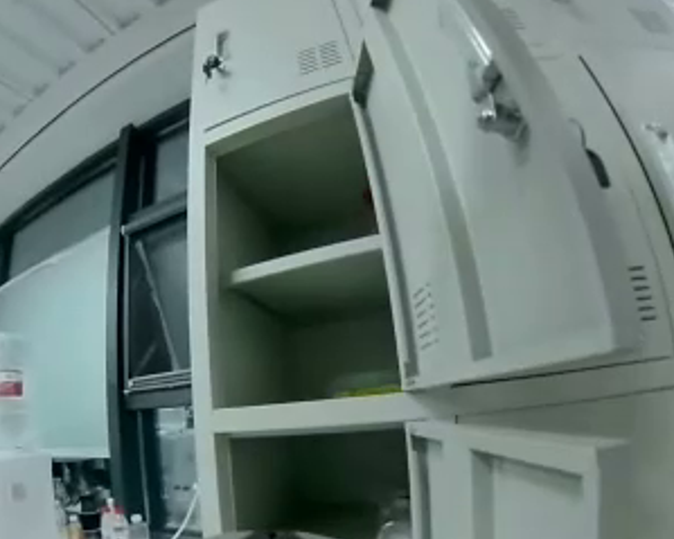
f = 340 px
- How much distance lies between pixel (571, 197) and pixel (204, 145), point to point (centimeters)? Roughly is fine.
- 54 cm
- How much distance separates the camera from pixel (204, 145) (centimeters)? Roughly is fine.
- 55 cm
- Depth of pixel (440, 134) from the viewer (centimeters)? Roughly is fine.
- 30 cm
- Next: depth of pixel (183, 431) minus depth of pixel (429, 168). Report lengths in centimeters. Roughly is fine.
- 102 cm
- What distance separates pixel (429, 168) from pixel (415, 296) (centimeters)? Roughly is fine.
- 13 cm
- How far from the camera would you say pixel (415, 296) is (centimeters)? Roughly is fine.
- 37 cm
